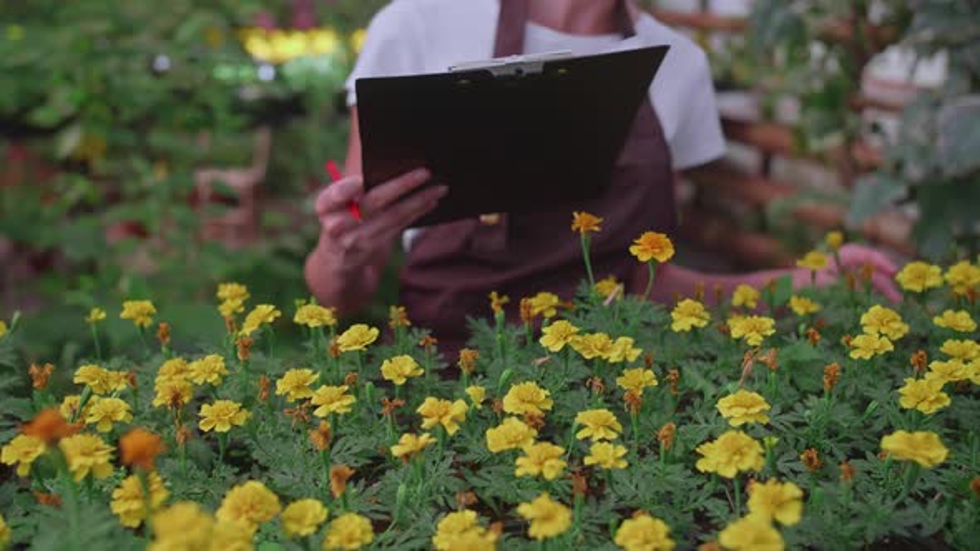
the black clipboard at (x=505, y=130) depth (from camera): 122.3 centimetres
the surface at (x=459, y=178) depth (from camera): 126.1 centimetres
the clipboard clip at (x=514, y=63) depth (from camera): 114.2 centimetres
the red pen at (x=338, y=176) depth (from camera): 128.0 centimetres
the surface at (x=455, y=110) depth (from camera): 116.9 centimetres
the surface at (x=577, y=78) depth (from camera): 118.1 centimetres
